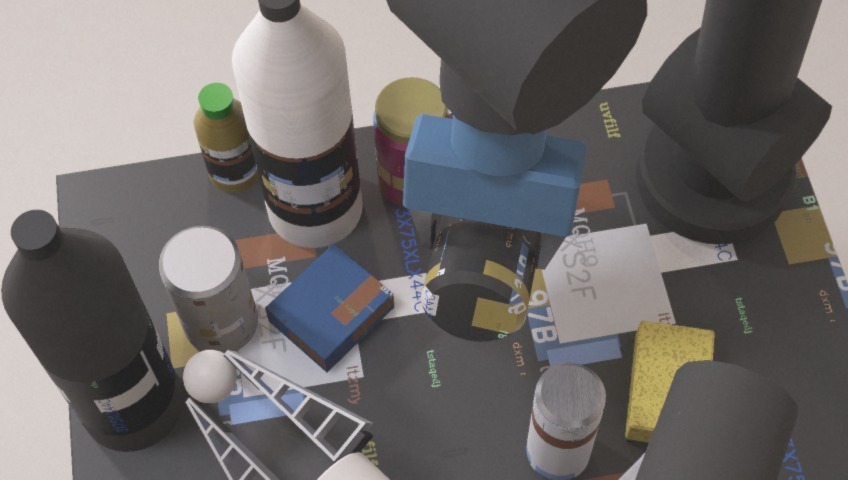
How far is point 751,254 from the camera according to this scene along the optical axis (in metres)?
1.204

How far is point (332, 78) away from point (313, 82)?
1.7 cm

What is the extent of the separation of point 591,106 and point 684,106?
0.182 meters

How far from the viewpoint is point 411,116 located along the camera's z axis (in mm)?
1131

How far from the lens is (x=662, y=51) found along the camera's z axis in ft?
7.557

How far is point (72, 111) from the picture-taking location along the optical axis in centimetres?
226.3

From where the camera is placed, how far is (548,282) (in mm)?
1193

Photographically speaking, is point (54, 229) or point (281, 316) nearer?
point (54, 229)

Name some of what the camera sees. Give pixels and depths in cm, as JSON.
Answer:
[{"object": "can", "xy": [564, 420], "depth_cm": 99.0}, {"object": "jar", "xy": [480, 278], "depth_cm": 91.7}]

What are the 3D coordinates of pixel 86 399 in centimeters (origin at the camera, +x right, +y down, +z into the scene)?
(-25.8, 12.2, 101.9)

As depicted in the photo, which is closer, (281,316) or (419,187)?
(419,187)

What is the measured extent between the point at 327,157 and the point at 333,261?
12.0cm

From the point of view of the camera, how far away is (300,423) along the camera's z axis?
0.963m

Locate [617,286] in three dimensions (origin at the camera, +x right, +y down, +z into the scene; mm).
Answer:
(173, 42, 1191)

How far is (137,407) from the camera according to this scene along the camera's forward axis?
41.51 inches

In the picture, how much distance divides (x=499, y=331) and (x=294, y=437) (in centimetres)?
26.2

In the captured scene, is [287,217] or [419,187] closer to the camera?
[419,187]

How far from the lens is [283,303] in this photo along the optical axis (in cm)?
115.4
